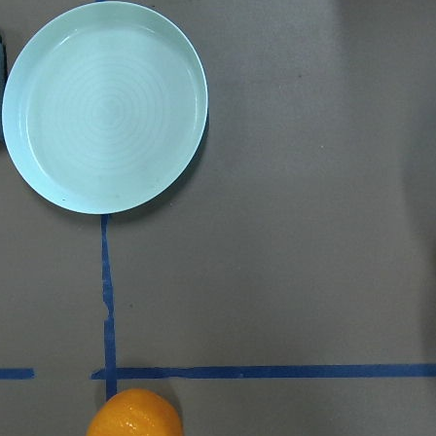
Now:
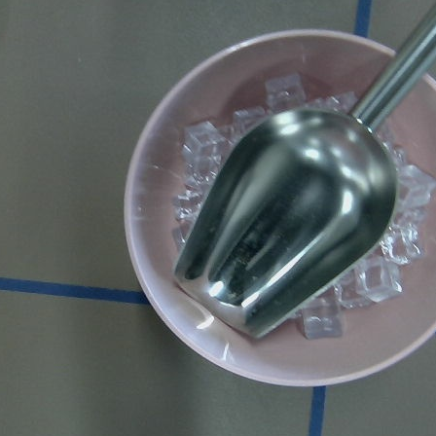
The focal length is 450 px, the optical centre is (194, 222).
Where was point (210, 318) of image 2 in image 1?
out of view
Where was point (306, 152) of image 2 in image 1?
out of view
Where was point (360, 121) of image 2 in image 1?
out of view
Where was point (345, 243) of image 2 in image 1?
out of view
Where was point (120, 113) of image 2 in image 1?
[371, 190]
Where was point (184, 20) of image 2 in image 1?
[419, 94]
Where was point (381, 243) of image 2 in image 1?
out of view
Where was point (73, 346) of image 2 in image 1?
[363, 428]
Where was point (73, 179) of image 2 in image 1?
[335, 260]
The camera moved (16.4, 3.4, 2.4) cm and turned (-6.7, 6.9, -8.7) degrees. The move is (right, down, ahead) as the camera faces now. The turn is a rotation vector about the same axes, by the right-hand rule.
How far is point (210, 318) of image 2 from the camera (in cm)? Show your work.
In image 1: out of view, so can't triangulate
Depth by eye ≈ 29.5 cm
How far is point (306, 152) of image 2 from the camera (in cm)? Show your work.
In image 1: out of view, so can't triangulate
Depth by eye ≈ 24.7 cm
